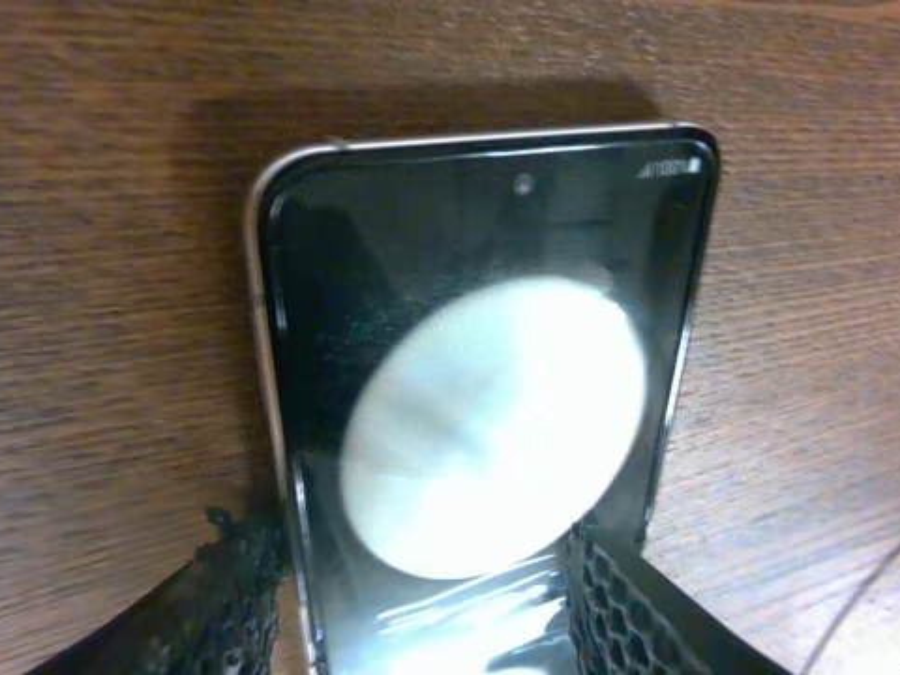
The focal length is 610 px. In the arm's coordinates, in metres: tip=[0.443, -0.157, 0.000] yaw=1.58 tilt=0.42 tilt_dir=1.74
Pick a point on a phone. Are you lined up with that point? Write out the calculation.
Phone: at (398, 225)
Going straight down, the gripper lands at: (427, 553)
Gap right in the picture ≈ -0.006 m
Gap up in the picture ≈ 0.052 m
Picture right, in the arm's axes = (cos(yaw), sin(yaw)) = (cos(1.58), sin(1.58)) = (-0.009, 1.000)
Picture up, in the arm's axes = (-sin(yaw), cos(yaw)) = (-1.000, -0.009)
Move = gap right · picture right + gap up · picture up = -0.006 · (-0.009, 1.000) + 0.052 · (-1.000, -0.009) = (-0.052, -0.006) m
Target = tip + move = (0.443, -0.157) + (-0.052, -0.006) = (0.391, -0.163) m
Distance to move = √((-0.052)² + (-0.006)²) = 0.052 m
Lined up (within 0.02 m)? 0.052 ≥ 0.02, so no
